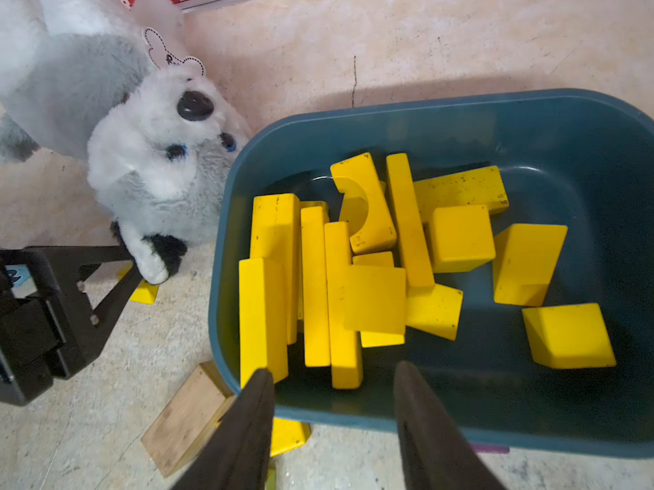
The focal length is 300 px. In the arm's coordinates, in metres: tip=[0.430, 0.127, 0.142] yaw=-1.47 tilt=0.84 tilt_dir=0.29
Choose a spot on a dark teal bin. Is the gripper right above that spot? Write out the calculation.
Dark teal bin: at (593, 168)
Where the gripper would land: (363, 369)
Error right in the image ≈ 0.147 m
Error up in the image ≈ 0.111 m
Image right, in the arm's axes = (cos(yaw), sin(yaw)) = (cos(-1.47), sin(-1.47)) = (0.101, -0.995)
Image up, in the arm's axes = (-sin(yaw), cos(yaw)) = (0.995, 0.101)
Move = error right × image right + error up × image up = 0.147 × (0.101, -0.995) + 0.111 × (0.995, 0.101) = (0.125, -0.135) m
Target = tip + move = (0.430, 0.127) + (0.125, -0.135) = (0.555, -0.008) m
Distance to move = √(0.125² + (-0.135)²) = 0.184 m
Lined up (within 0.02 m)? 0.184 ≥ 0.02, so no
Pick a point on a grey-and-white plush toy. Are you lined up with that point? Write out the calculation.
Grey-and-white plush toy: at (70, 54)
Where the gripper would land: (363, 369)
Error right in the image ≈ -0.183 m
Error up in the image ≈ 0.180 m
Image right, in the arm's axes = (cos(yaw), sin(yaw)) = (cos(-1.47), sin(-1.47)) = (0.101, -0.995)
Image up, in the arm's axes = (-sin(yaw), cos(yaw)) = (0.995, 0.101)
Move = error right × image right + error up × image up = -0.183 × (0.101, -0.995) + 0.180 × (0.995, 0.101) = (0.161, 0.200) m
Target = tip + move = (0.430, 0.127) + (0.161, 0.200) = (0.591, 0.327) m
Distance to move = √(0.161² + 0.200²) = 0.257 m
Lined up (within 0.02 m)? 0.257 ≥ 0.02, so no
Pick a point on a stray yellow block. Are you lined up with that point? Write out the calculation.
Stray yellow block: at (569, 339)
Where the gripper would land: (363, 369)
Error right in the image ≈ 0.112 m
Error up in the image ≈ 0.017 m
Image right, in the arm's axes = (cos(yaw), sin(yaw)) = (cos(-1.47), sin(-1.47)) = (0.101, -0.995)
Image up, in the arm's axes = (-sin(yaw), cos(yaw)) = (0.995, 0.101)
Move = error right × image right + error up × image up = 0.112 × (0.101, -0.995) + 0.017 × (0.995, 0.101) = (0.028, -0.110) m
Target = tip + move = (0.430, 0.127) + (0.028, -0.110) = (0.458, 0.017) m
Distance to move = √(0.028² + (-0.110)²) = 0.114 m
Lined up (within 0.02 m)? 0.114 ≥ 0.02, so no
